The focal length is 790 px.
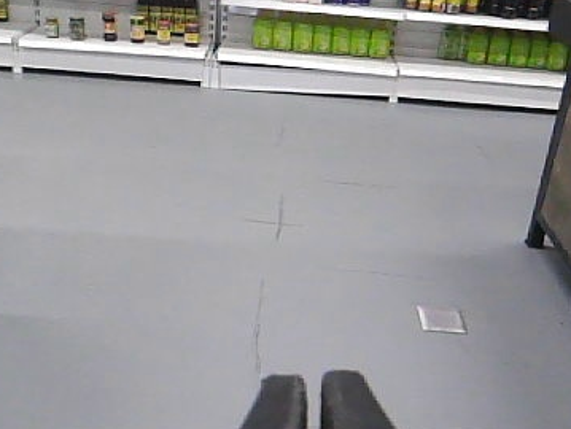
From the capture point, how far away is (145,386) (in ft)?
5.543

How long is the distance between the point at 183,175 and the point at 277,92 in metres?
1.256

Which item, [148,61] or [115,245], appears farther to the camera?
[148,61]

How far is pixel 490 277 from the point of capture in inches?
89.28

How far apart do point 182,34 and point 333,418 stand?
4060 millimetres

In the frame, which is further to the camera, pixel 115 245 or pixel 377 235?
pixel 377 235

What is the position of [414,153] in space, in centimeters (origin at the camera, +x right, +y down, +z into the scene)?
(53.1, -25.3, 325.3)

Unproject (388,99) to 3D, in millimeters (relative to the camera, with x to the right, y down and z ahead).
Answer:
(520, -583, 3982)

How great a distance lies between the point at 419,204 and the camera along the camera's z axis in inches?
108.40

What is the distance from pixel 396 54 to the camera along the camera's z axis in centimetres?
415.6

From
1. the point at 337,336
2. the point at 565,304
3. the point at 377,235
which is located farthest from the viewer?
the point at 377,235

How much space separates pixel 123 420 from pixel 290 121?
2.156 m

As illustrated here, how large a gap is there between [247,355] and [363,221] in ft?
2.885

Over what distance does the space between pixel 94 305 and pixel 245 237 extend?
0.576m

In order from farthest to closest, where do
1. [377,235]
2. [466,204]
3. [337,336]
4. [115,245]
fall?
[466,204] > [377,235] > [115,245] > [337,336]

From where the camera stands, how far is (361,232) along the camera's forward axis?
8.198 ft

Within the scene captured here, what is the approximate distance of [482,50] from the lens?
4057 mm

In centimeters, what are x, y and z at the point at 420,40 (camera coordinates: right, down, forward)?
(70.7, -91.3, 414.5)

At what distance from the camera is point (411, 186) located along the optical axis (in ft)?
9.492

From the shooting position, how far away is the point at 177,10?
401.8 cm

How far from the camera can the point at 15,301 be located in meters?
1.978

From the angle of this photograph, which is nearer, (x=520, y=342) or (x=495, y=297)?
(x=520, y=342)

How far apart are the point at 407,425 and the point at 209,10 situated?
117.25 inches
